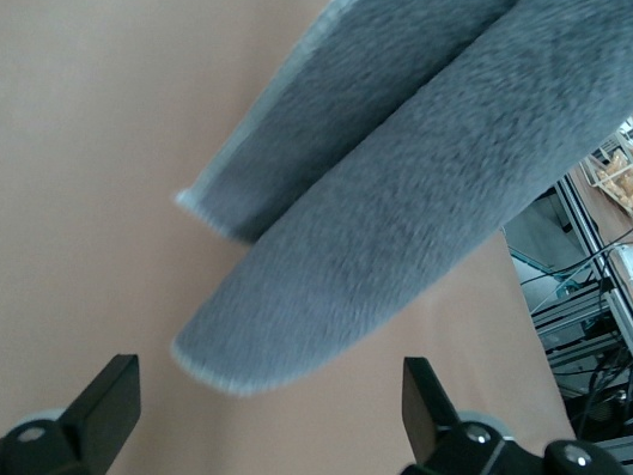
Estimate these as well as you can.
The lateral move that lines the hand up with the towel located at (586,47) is 0.09 meters to the right.
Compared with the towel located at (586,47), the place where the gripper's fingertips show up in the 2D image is lower.
